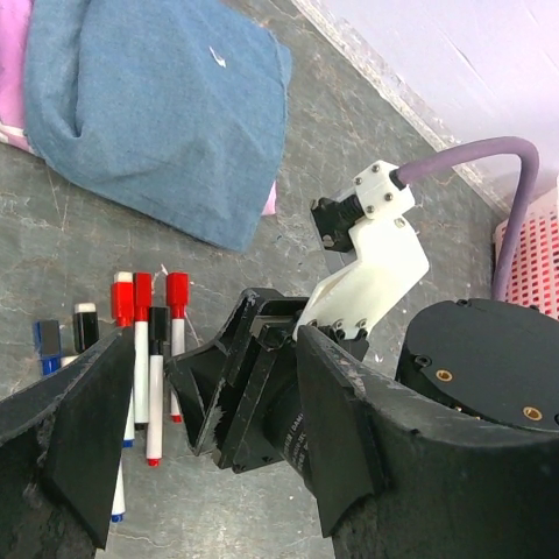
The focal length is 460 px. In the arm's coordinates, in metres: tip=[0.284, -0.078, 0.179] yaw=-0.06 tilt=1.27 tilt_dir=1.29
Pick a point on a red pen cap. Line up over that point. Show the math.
Red pen cap: at (176, 284)
Where the gripper would land: (64, 381)
Gap right in the image ≈ 0.069 m
Gap up in the image ≈ 0.070 m
Image right, in the arm's axes = (cos(yaw), sin(yaw)) = (cos(-0.06), sin(-0.06)) = (0.998, -0.060)
Image up, in the arm's axes = (-sin(yaw), cos(yaw)) = (0.060, 0.998)
Move = gap right * image right + gap up * image up = 0.069 * (0.998, -0.060) + 0.070 * (0.060, 0.998) = (0.073, 0.066) m
Target = tip + move = (0.284, -0.078) + (0.073, 0.066) = (0.357, -0.012) m
Distance to move = sqrt(0.073^2 + 0.066^2) = 0.098 m
Already lined up (within 0.02 m)? 0.098 >= 0.02, so no
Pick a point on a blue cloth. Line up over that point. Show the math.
Blue cloth: at (156, 98)
Where the gripper would land: (64, 381)
Gap right in the image ≈ 0.026 m
Gap up in the image ≈ 0.183 m
Image right, in the arm's axes = (cos(yaw), sin(yaw)) = (cos(-0.06), sin(-0.06)) = (0.998, -0.060)
Image up, in the arm's axes = (-sin(yaw), cos(yaw)) = (0.060, 0.998)
Move = gap right * image right + gap up * image up = 0.026 * (0.998, -0.060) + 0.183 * (0.060, 0.998) = (0.037, 0.181) m
Target = tip + move = (0.284, -0.078) + (0.037, 0.181) = (0.321, 0.103) m
Distance to move = sqrt(0.037^2 + 0.181^2) = 0.185 m
Already lined up (within 0.02 m)? 0.185 >= 0.02, so no
